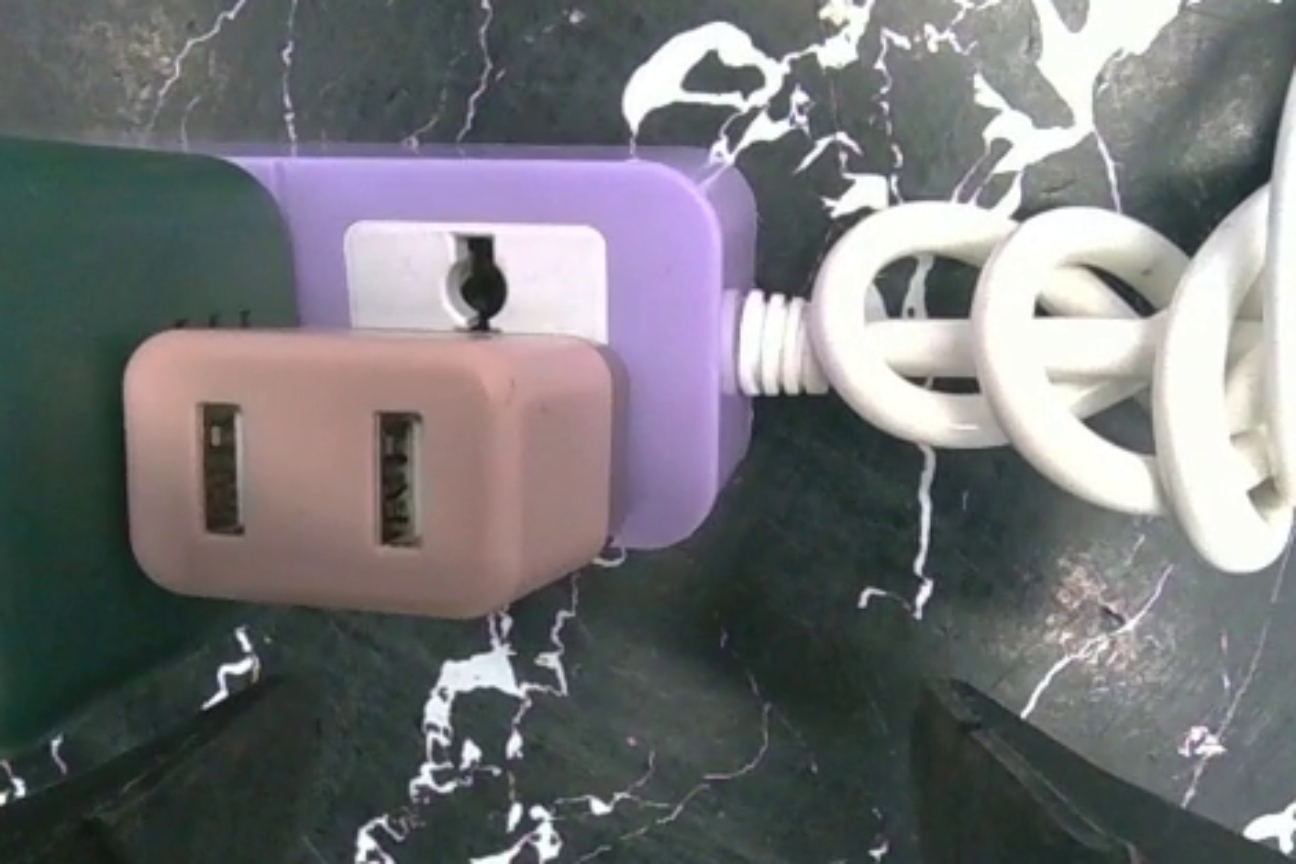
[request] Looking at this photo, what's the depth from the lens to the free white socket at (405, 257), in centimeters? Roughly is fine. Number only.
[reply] 15
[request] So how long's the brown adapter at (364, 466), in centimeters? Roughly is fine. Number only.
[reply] 5
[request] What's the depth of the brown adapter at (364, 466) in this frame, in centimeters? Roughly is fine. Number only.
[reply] 11
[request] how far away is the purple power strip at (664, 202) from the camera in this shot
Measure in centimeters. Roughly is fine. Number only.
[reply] 14
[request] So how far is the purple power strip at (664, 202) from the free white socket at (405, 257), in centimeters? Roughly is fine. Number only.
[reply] 3
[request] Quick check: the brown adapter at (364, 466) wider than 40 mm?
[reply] no
